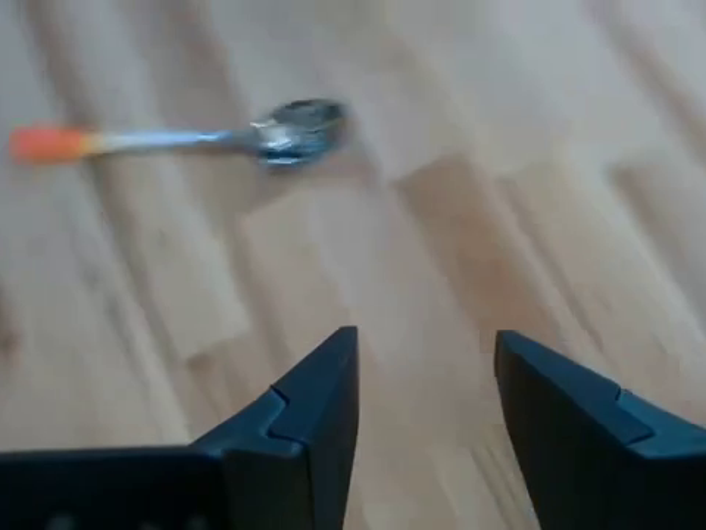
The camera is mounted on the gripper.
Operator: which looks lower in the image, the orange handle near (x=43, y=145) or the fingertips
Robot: The fingertips.
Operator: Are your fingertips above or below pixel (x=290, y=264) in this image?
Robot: Below.
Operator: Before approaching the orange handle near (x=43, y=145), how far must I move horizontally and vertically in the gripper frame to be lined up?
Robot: Left 18.5cm / up 3.0cm.
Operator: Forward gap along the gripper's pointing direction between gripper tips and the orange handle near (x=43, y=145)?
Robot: 14.5cm.
